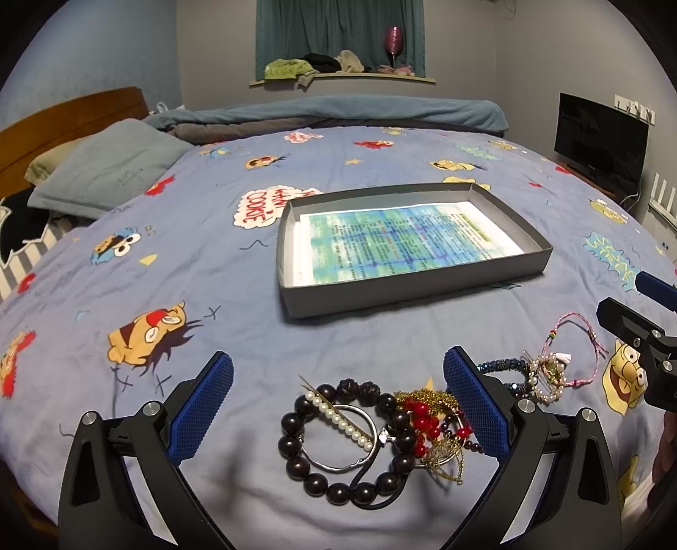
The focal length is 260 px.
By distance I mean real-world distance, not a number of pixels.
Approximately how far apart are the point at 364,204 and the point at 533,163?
73.1 centimetres

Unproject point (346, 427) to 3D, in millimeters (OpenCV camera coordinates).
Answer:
(5, 94, 146)

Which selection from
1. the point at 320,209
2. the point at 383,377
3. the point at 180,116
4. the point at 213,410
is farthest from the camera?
the point at 180,116

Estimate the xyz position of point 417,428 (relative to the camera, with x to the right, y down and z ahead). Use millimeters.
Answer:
(51, 96, 143)

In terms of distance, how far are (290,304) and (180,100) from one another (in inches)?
97.34

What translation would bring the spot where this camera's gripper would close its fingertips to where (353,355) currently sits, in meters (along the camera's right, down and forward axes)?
(0.012, 0.022, 0.059)

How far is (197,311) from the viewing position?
23.7cm

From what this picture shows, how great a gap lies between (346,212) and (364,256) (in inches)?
4.15

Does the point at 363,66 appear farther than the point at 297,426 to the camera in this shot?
Yes

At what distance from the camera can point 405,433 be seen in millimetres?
136

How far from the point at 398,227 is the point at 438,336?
0.177 metres

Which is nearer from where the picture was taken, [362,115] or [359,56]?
[362,115]

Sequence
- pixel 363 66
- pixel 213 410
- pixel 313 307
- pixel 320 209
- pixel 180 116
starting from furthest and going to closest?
1. pixel 363 66
2. pixel 180 116
3. pixel 320 209
4. pixel 313 307
5. pixel 213 410

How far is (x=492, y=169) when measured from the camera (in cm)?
54.7

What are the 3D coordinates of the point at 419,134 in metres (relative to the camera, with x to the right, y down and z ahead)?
(0.317, -0.568, 0.873)

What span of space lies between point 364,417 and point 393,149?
71.2cm

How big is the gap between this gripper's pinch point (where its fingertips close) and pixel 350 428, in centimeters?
6.2

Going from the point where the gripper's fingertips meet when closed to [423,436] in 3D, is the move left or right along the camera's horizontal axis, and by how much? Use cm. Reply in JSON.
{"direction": "right", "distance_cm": 5.5}

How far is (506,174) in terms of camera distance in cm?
51.4

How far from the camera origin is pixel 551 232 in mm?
306

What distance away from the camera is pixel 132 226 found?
38.4 cm

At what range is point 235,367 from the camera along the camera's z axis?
179 mm

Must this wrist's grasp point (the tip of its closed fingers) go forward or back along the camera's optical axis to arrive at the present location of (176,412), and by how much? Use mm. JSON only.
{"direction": "back", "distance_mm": 68}

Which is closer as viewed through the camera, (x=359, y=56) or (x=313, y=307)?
(x=313, y=307)

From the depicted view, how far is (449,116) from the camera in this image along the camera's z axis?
0.974 meters

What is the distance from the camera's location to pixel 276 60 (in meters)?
1.628

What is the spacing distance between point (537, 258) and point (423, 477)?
23.9 centimetres
